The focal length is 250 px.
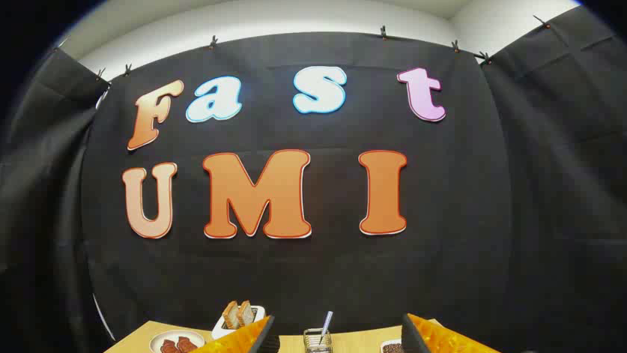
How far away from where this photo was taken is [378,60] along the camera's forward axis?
2.772 ft

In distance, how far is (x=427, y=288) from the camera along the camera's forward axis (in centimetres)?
65.3

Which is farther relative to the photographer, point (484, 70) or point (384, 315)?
point (484, 70)

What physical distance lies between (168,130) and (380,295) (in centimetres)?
100.3

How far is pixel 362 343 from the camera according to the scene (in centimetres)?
55.0

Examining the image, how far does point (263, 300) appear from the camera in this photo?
665mm

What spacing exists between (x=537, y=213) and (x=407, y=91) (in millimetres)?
710

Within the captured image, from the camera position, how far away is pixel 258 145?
0.770 m

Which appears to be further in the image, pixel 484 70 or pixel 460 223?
pixel 484 70

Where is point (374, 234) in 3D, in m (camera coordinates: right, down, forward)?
(0.183, 0.198, 0.698)

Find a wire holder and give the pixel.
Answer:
(318, 348)

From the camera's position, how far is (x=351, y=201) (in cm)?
72.2

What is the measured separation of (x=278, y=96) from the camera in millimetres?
809

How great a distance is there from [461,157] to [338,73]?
1.818 ft

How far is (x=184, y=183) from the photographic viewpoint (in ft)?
2.482

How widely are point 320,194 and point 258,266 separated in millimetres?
316

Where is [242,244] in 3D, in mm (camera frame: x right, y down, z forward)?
(-223, 230, 705)

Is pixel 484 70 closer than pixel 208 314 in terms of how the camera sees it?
No
